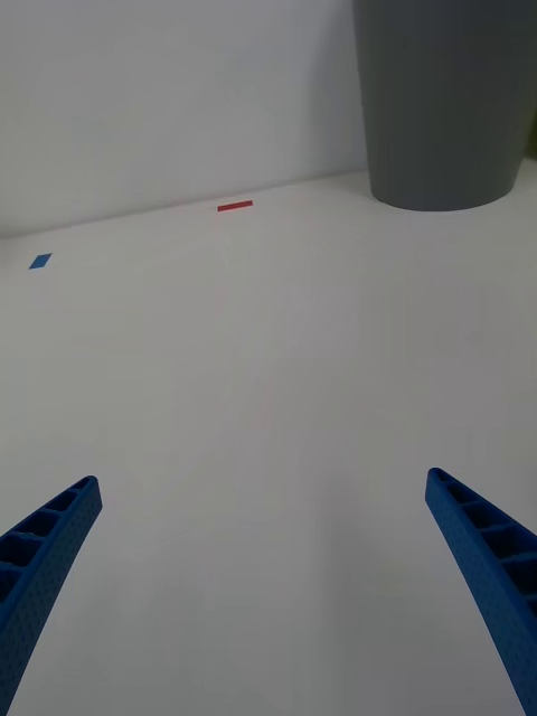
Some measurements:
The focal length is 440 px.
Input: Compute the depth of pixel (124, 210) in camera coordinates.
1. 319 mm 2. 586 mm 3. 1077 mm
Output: 2. 586 mm
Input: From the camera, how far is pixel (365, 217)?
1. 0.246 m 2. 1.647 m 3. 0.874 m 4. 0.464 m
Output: 4. 0.464 m
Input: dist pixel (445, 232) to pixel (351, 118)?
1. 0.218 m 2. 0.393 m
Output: 1. 0.218 m
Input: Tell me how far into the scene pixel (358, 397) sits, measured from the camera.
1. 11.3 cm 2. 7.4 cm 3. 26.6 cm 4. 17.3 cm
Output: 3. 26.6 cm
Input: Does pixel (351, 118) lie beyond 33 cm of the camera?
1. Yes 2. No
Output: 1. Yes
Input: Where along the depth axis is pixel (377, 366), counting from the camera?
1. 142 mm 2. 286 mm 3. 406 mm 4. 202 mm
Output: 2. 286 mm
